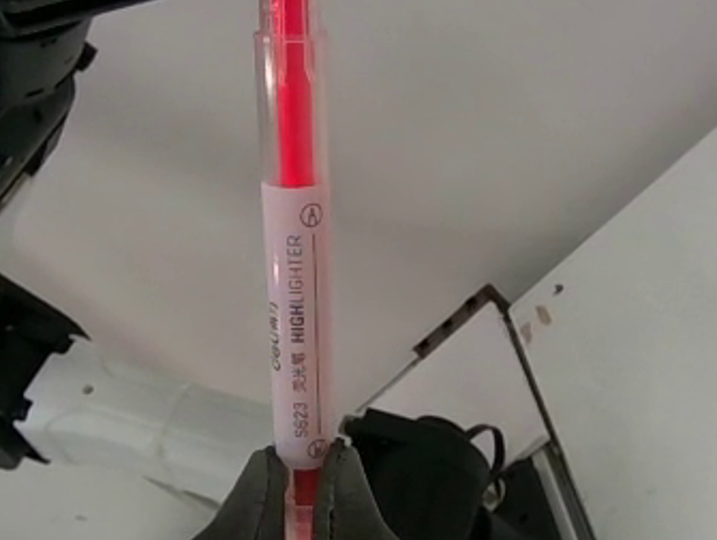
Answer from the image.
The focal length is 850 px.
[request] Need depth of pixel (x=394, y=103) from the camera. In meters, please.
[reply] 0.668 m
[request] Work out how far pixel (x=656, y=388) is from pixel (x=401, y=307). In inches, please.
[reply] 11.1 in
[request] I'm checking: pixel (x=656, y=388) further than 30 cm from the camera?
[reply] Yes
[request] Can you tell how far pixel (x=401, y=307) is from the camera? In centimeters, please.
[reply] 75.0 cm
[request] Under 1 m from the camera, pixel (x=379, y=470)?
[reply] Yes
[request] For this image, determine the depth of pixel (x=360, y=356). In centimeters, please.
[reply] 77.3 cm
